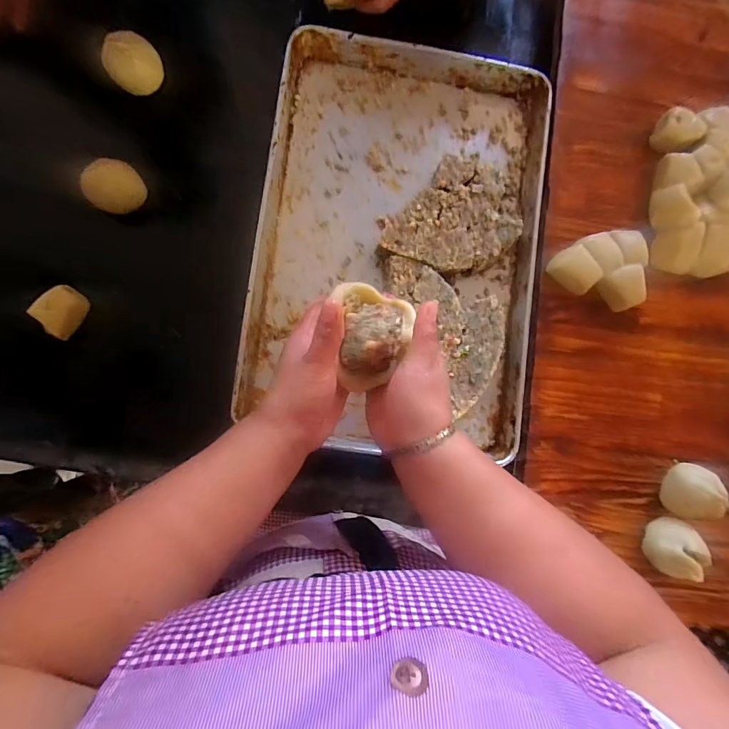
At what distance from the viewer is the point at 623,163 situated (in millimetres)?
657

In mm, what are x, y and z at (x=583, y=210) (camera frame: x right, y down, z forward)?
(338, -238, 636)

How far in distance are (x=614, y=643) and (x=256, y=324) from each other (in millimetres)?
511

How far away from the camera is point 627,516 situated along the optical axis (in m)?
0.603

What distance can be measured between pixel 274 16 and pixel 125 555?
84.1 cm

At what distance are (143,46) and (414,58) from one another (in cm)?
39.7

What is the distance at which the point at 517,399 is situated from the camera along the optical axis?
1.967 feet

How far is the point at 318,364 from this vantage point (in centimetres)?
31.6

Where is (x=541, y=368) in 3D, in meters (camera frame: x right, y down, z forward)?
(0.259, 0.006, 0.602)

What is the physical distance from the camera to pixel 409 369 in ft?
1.090

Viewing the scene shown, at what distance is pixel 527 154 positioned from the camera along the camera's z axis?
65.9 centimetres

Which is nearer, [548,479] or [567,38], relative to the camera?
[548,479]

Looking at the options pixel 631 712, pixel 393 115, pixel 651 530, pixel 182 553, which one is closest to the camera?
pixel 631 712

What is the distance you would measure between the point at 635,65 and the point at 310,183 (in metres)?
0.575

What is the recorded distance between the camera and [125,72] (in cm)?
58.0

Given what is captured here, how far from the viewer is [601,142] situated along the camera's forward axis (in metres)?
0.656

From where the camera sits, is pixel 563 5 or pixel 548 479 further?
pixel 563 5

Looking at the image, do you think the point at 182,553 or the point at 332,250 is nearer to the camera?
the point at 182,553

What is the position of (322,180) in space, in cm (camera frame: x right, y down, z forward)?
(-6.6, -28.4, 63.7)

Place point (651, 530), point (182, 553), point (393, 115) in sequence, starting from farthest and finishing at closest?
point (393, 115)
point (651, 530)
point (182, 553)

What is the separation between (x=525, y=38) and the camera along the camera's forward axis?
2.352 feet

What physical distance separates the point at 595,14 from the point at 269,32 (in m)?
0.542

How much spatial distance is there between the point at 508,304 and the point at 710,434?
1.207 feet
